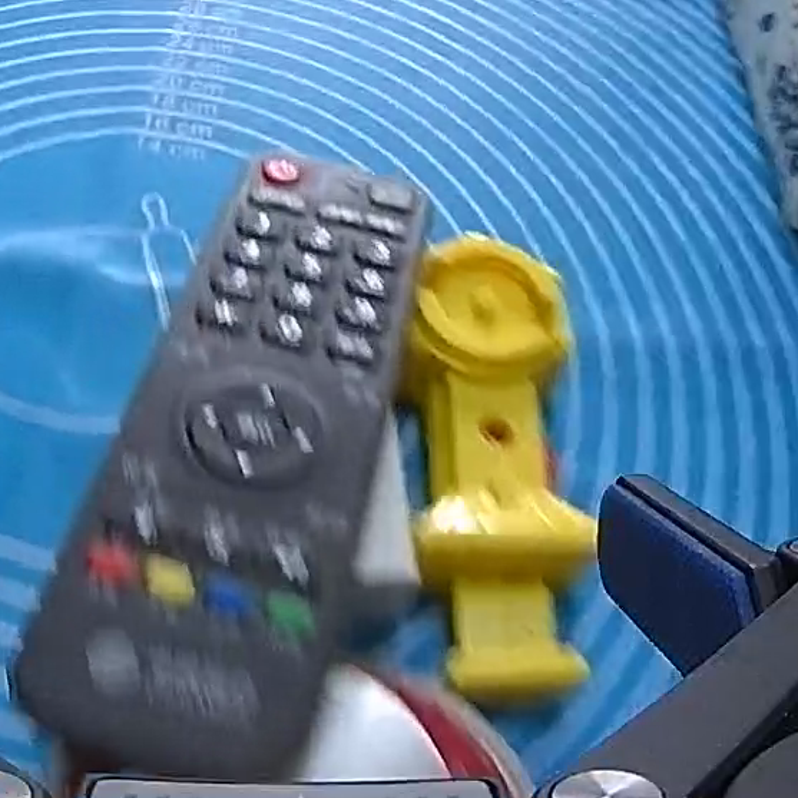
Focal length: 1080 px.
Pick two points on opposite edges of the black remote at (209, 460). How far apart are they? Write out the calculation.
True size ≈ 4.7 cm
Endpoints: (120, 430), (364, 513)
Size in pixels = √((364 − 120)² + (513 − 430)²) = 258 px
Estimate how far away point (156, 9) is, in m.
0.353
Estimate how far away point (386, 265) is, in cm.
24.2
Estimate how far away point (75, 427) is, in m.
0.246
